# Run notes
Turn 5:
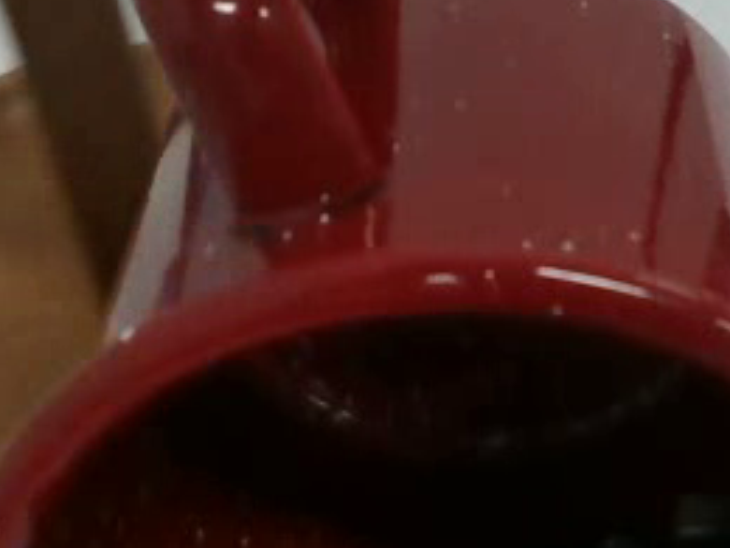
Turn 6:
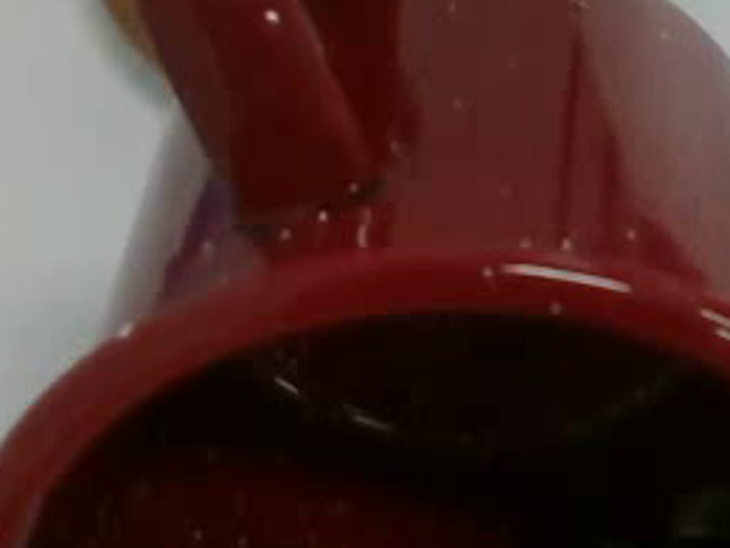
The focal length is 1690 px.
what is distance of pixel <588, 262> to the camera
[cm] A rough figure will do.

13 centimetres

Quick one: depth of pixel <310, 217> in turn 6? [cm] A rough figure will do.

14 centimetres

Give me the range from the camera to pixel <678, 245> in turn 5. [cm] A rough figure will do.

14 centimetres

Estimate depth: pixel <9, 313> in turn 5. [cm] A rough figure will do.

42 centimetres

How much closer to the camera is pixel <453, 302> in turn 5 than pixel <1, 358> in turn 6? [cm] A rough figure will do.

32 centimetres

